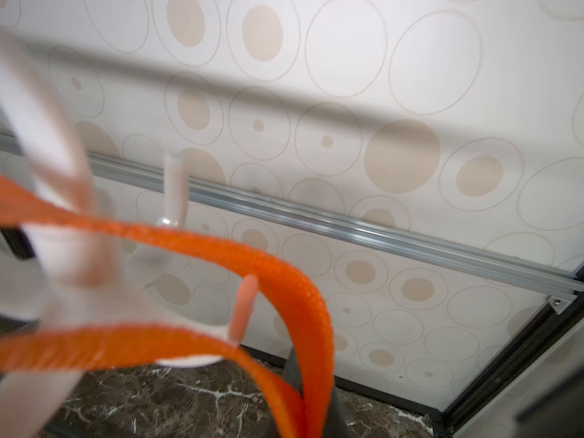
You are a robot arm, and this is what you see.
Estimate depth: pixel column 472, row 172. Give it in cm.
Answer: 33.5 cm
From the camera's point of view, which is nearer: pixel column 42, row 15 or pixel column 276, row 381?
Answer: pixel column 276, row 381
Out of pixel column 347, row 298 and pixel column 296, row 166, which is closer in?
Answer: pixel column 296, row 166
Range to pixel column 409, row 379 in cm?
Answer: 58.9 cm
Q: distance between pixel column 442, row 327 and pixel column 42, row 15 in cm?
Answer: 86.4 cm
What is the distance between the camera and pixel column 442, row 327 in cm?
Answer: 48.5 cm
